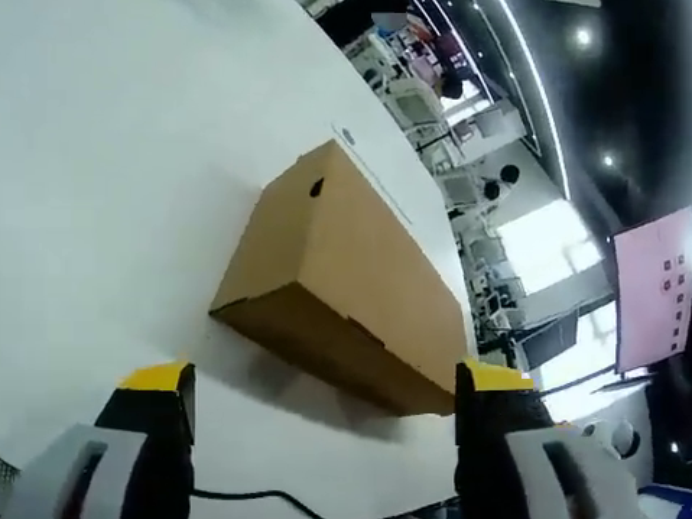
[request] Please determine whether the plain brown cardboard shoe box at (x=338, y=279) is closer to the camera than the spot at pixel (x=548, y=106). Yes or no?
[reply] Yes
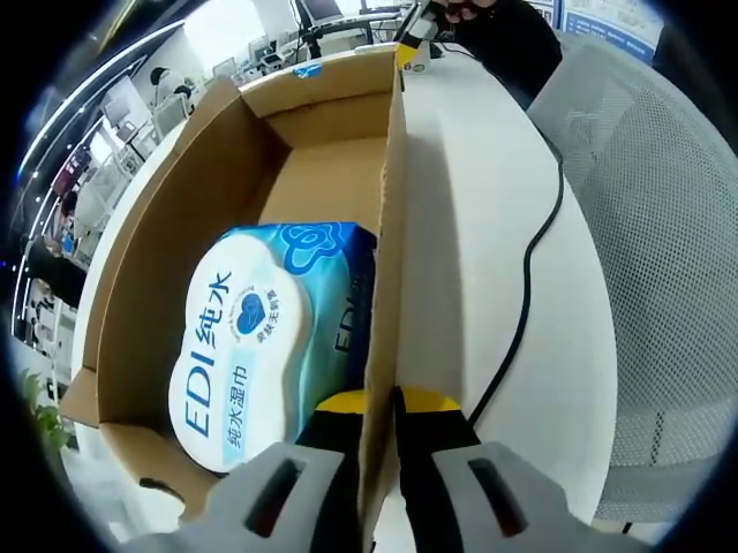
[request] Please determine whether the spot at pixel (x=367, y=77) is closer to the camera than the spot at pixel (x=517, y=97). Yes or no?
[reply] Yes
